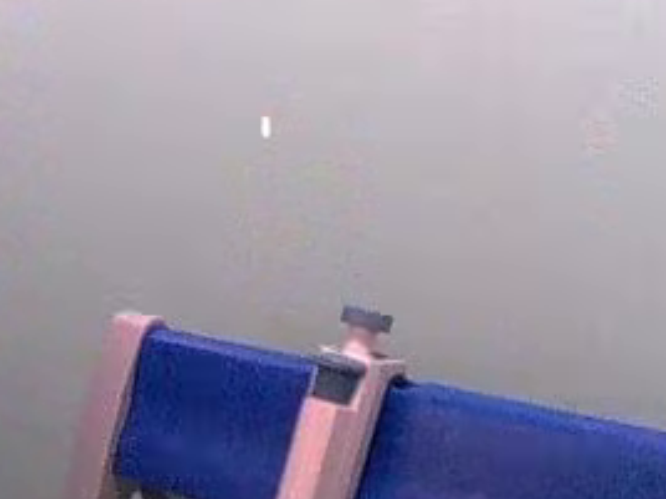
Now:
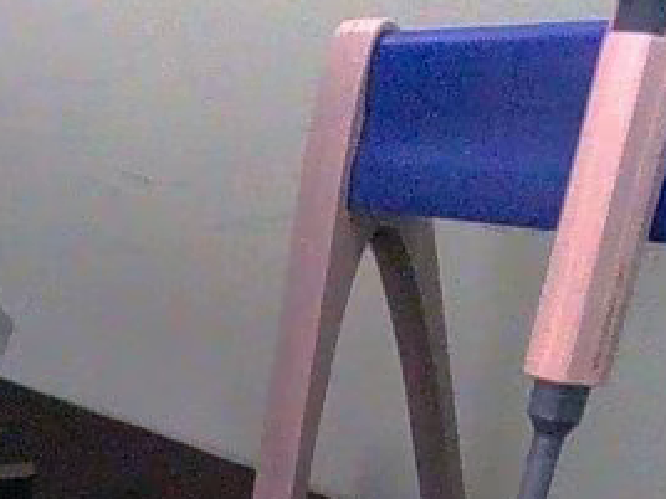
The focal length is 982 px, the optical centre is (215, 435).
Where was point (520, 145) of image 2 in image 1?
[251, 450]
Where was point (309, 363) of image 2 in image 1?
out of view
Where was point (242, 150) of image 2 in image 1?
[45, 363]
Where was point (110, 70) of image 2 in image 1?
out of view
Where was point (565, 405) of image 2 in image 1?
out of view
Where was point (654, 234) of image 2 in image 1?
out of view
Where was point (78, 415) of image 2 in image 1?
out of view
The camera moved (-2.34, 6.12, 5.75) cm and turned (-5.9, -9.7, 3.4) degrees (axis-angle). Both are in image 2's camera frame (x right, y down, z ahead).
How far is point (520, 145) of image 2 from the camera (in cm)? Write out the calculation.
Match in image 1: (251, 450)
Lens distortion: small
With the camera's turn undone = (251, 450) rotated by (5.9, 9.7, -3.4) degrees = (418, 340)
Shift in y = 340 − 145 = 195 px
Pixels from centre = 340 − 435 = -95 px
Depth = (focal length × move down − pixels from centre × move ahead) / shift = (982 × 6.12 − (-95) × 5.75) / 195 = (6009.84 − (-546.25)) / 195 = 6556.09 / 195 = 33.6 cm
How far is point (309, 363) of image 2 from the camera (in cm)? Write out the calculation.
Match in image 1: out of view, so can't triangulate
Depth by eye ≈ 38.8 cm
